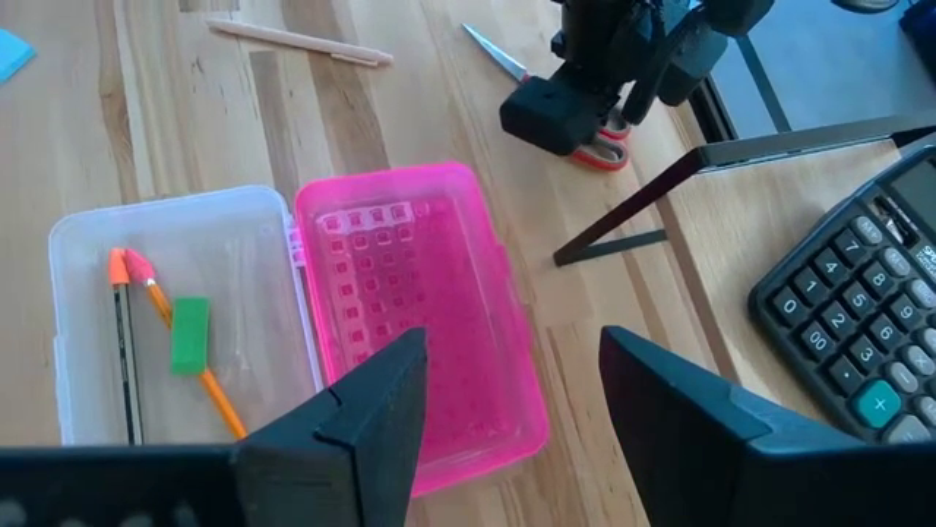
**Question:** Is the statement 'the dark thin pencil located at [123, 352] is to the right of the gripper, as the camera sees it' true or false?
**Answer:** false

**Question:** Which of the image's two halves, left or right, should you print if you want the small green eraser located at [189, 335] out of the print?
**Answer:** right

